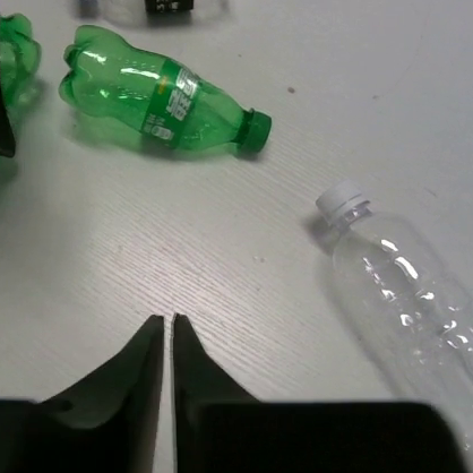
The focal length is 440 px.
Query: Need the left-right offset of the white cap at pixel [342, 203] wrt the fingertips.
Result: Right 4.4 inches.
